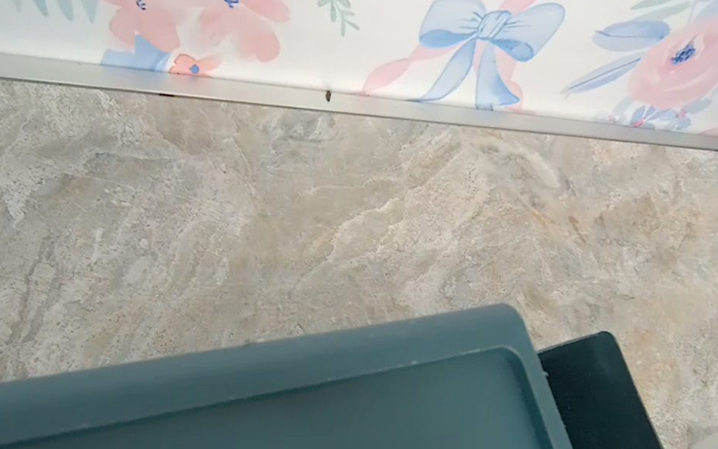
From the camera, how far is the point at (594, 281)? Approximately 49.0 cm.
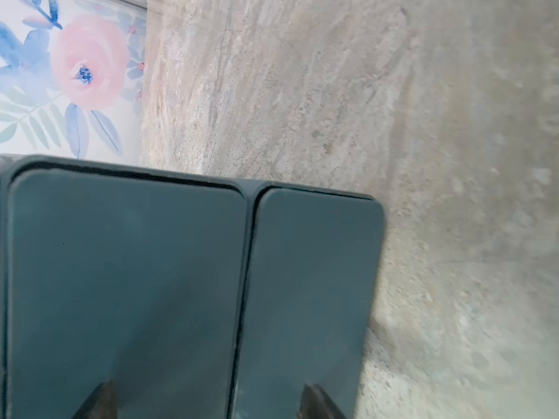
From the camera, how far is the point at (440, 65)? Approximately 15.2 cm.
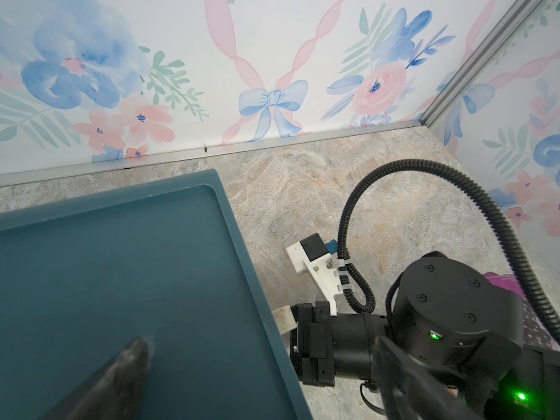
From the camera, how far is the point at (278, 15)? Approximately 34.2 cm.
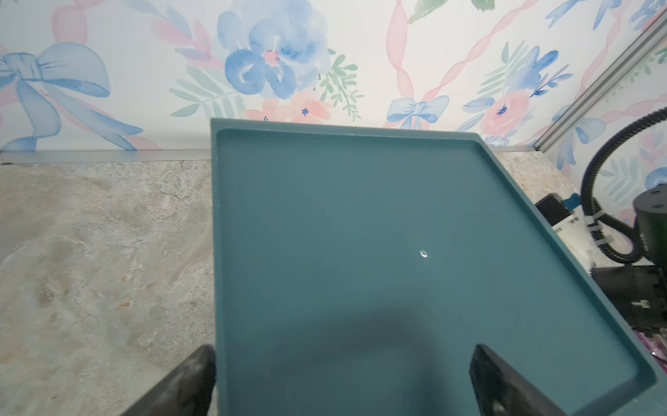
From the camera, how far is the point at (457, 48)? Approximately 44.6 cm.
